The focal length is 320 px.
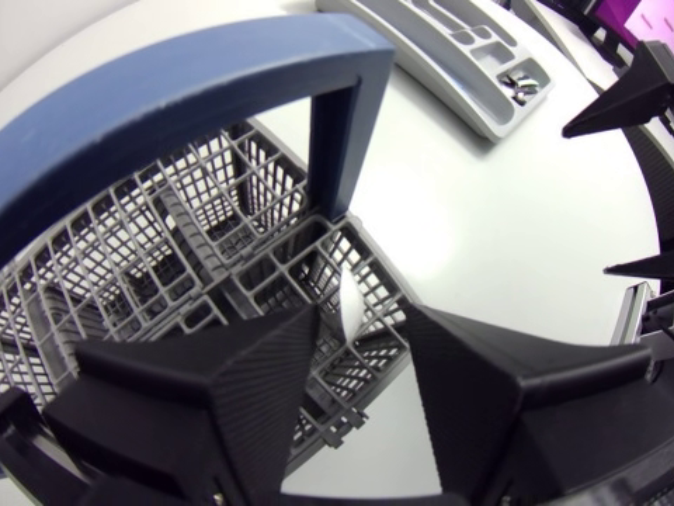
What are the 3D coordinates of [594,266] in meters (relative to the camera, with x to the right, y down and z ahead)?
(0.333, 0.025, 0.315)

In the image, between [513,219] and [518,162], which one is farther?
[518,162]

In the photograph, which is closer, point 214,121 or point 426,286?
point 214,121

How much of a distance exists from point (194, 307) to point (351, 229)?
0.072 meters

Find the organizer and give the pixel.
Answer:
[450,73]

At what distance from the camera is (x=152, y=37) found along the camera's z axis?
31.1 cm

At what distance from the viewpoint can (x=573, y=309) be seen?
287 millimetres

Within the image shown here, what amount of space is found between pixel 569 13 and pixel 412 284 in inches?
52.23

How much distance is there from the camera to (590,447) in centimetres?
2.8

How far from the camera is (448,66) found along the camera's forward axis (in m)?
0.365

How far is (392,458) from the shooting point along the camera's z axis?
8.35 inches

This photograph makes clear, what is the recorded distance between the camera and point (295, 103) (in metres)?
0.306

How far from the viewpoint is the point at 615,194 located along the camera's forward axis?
382 mm

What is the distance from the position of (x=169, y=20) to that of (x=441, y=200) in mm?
458

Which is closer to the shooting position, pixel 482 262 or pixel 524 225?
pixel 482 262

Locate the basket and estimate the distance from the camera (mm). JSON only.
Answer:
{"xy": [166, 239], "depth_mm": 122}

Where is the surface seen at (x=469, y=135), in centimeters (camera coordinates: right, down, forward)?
(15.8, -14.0, 33.9)

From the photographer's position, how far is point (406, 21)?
361 millimetres

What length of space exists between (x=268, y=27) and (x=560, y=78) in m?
0.732

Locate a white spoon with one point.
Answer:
[348,301]
